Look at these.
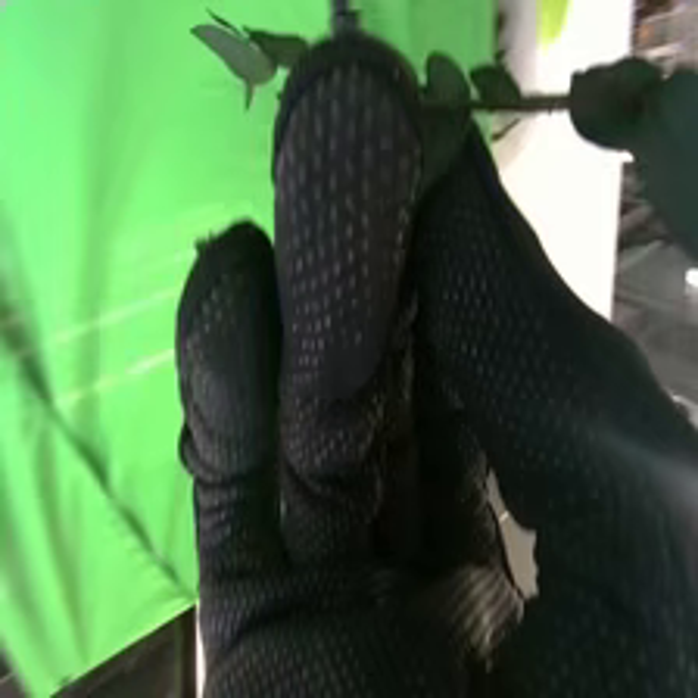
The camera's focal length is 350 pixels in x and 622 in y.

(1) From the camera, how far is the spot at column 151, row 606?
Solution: 123.8 cm
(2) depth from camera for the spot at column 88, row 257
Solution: 100.4 cm
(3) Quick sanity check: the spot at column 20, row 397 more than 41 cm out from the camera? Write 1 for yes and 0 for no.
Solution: 1
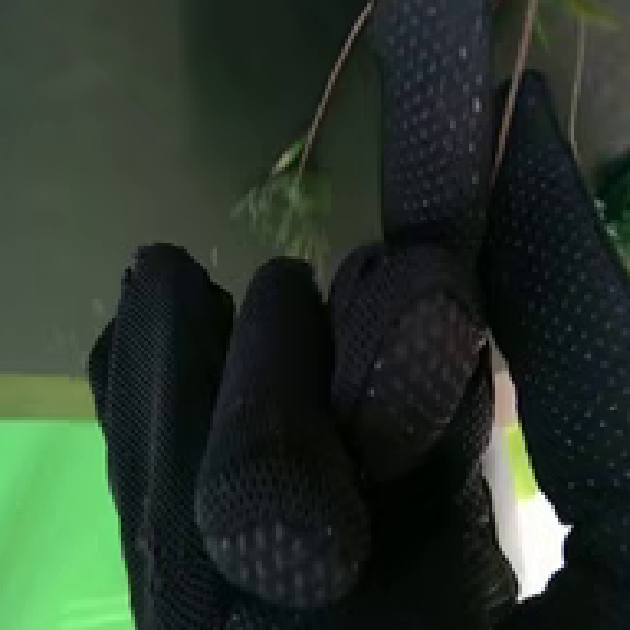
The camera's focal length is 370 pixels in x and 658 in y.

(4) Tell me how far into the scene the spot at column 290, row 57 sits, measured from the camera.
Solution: 10.7 cm
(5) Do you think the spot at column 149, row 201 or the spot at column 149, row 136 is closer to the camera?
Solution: the spot at column 149, row 136
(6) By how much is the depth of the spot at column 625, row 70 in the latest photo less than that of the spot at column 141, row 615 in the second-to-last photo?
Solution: 112.8 cm
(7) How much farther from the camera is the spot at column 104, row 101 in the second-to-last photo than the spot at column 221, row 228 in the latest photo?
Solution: 79.3 cm
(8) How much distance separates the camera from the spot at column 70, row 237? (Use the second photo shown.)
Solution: 16.5 cm
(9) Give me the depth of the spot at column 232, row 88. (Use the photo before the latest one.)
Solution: 103.4 cm
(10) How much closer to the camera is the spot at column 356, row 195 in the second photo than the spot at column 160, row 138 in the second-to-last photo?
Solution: 86.0 cm
